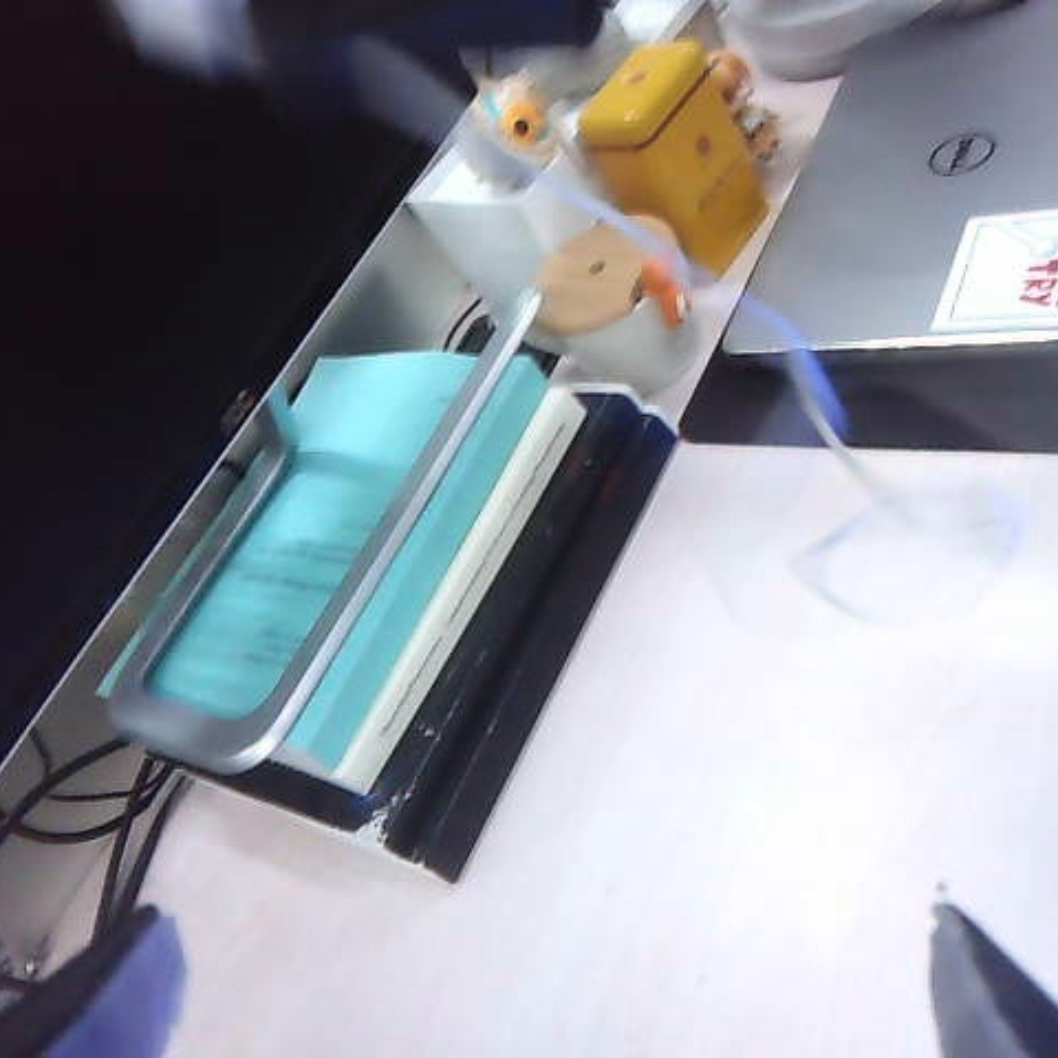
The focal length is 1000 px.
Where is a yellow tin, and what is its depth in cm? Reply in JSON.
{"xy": [664, 144], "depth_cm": 63.2}
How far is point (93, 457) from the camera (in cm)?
43.5
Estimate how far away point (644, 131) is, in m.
0.617
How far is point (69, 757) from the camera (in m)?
0.582
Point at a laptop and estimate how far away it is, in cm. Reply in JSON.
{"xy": [968, 208], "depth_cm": 59.1}
